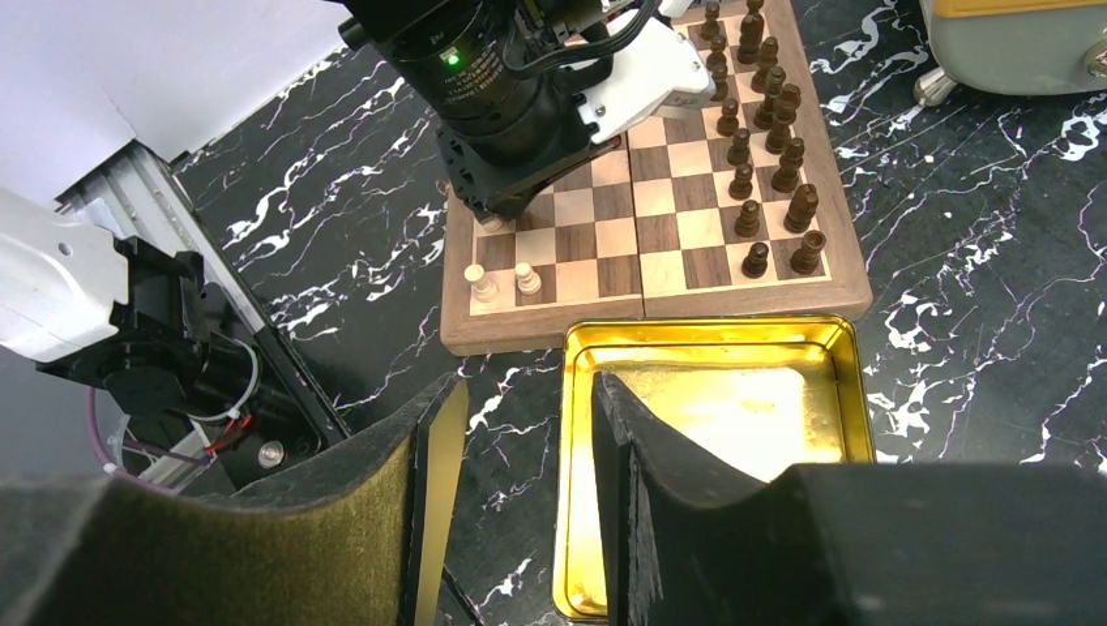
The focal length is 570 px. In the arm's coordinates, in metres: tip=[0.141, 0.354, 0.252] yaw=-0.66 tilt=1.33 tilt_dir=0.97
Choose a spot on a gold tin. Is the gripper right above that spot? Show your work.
Gold tin: at (747, 381)
Going straight down, the gripper lands at: (618, 506)
Error right in the picture ≈ 0.088 m
Error up in the picture ≈ 0.074 m
Picture right, in the arm's axes = (cos(yaw), sin(yaw)) = (cos(-0.66), sin(-0.66)) = (0.790, -0.613)
Picture up, in the arm's axes = (-sin(yaw), cos(yaw)) = (0.613, 0.790)
Move = error right × picture right + error up × picture up = 0.088 × (0.790, -0.613) + 0.074 × (0.613, 0.790) = (0.115, 0.005) m
Target = tip + move = (0.141, 0.354) + (0.115, 0.005) = (0.256, 0.359) m
Distance to move = √(0.115² + 0.005²) = 0.115 m
Lined up (within 0.02 m)? 0.115 ≥ 0.02, so no
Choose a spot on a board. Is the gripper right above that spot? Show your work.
Board: at (628, 241)
Going straight down, the gripper lands at: (618, 506)
Error right in the picture ≈ 0.021 m
Error up in the picture ≈ 0.176 m
Picture right, in the arm's axes = (cos(yaw), sin(yaw)) = (cos(-0.66), sin(-0.66)) = (0.790, -0.613)
Picture up, in the arm's axes = (-sin(yaw), cos(yaw)) = (0.613, 0.790)
Move = error right × picture right + error up × picture up = 0.021 × (0.790, -0.613) + 0.176 × (0.613, 0.790) = (0.124, 0.126) m
Target = tip + move = (0.141, 0.354) + (0.124, 0.126) = (0.265, 0.480) m
Distance to move = √(0.124² + 0.126²) = 0.177 m
Lined up (within 0.02 m)? 0.177 ≥ 0.02, so no
